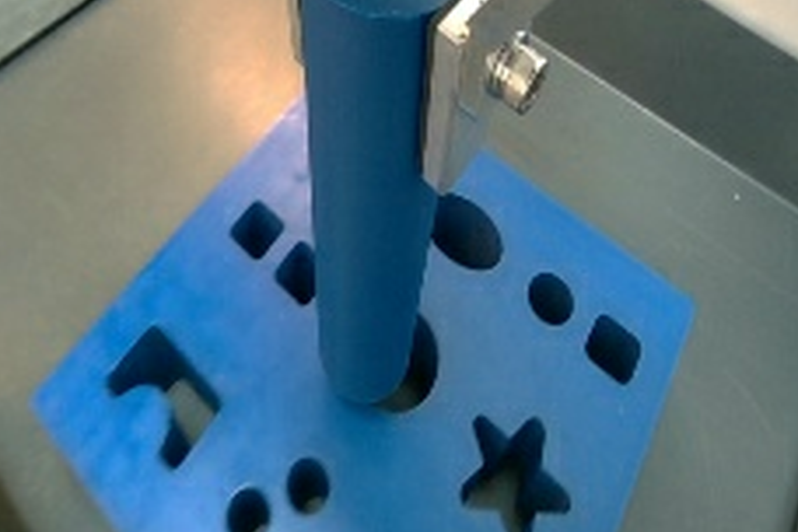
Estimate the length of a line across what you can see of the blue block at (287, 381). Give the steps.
Physical size ≈ 24.7 cm
Opposite edges: (103, 315), (623, 502)
Size in the image = √((623 − 103)² + (502 − 315)²) = 553 px
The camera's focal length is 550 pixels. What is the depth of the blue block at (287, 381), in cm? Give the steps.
Distance = focal length × physical size / size in the image = 550 × 24.7 / 553 = 24.6 cm
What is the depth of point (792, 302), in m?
0.327
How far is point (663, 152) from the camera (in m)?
0.380
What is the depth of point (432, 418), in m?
0.245
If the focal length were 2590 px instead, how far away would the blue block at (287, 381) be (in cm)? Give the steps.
Distance = focal length × physical size / size in the image = 2590 × 24.7 / 553 = 115.7 cm
